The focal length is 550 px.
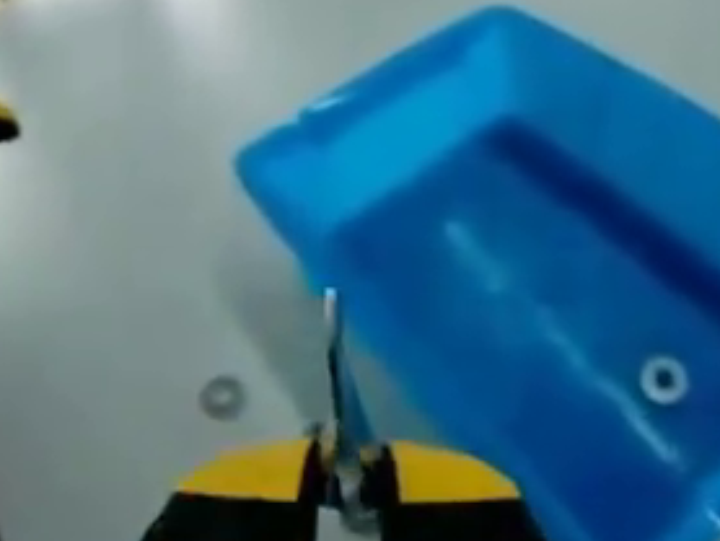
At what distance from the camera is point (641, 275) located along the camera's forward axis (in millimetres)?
175

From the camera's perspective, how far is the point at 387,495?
3.53 inches

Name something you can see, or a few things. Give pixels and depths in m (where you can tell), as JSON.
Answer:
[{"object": "tweezers", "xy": [332, 376]}, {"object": "table", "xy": [110, 159], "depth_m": 0.275}]

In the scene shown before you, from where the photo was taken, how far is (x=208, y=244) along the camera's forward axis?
227 millimetres

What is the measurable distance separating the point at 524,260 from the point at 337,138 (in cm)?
7.8

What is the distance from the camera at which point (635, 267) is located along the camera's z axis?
6.97 inches

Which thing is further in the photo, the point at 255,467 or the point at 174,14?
the point at 174,14

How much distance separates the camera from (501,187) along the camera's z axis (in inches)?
8.21

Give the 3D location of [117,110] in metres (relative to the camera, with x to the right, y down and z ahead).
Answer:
(-0.149, -0.094, 0.302)

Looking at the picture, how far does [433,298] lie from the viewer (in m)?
0.188

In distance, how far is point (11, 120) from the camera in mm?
141

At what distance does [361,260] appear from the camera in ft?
0.663

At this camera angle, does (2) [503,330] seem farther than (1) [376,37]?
No

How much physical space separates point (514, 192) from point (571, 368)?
7.5 cm

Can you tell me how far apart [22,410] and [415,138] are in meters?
0.196

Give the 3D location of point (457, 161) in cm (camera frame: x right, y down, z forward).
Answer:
(3.9, -4.3, 21.7)

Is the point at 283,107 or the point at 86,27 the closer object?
the point at 283,107

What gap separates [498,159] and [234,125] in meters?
0.136
